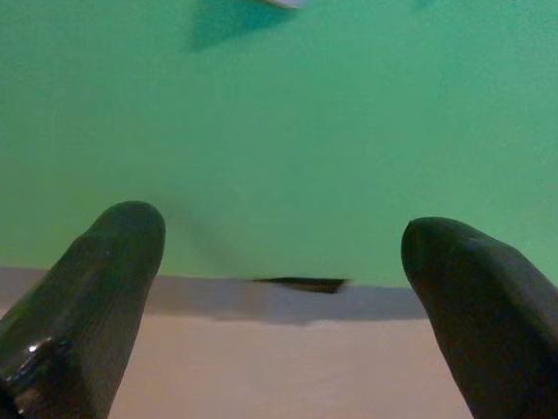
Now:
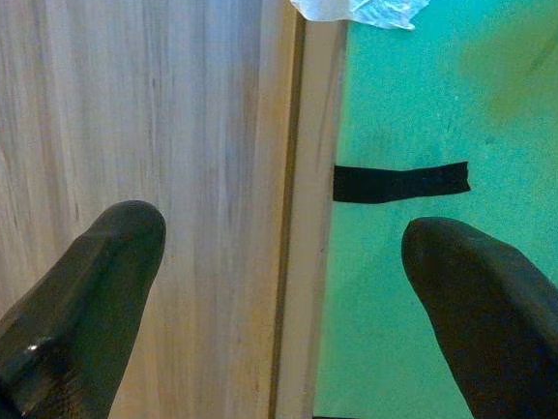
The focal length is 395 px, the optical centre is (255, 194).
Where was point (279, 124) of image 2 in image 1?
out of view
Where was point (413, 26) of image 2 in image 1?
out of view
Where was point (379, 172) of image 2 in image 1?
out of view
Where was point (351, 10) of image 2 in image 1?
out of view
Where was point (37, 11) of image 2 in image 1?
out of view
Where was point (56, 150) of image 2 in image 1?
out of view
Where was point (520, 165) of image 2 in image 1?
out of view
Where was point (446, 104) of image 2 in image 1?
out of view
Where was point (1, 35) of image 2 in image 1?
out of view
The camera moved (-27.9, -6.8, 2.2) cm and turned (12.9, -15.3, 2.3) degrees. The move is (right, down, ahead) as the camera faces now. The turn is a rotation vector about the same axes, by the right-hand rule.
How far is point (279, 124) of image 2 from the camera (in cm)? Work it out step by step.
In image 1: out of view, so can't triangulate
Estimated depth ≈ 38.7 cm
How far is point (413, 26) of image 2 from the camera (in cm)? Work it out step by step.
In image 1: out of view, so can't triangulate
Estimated depth ≈ 17.6 cm
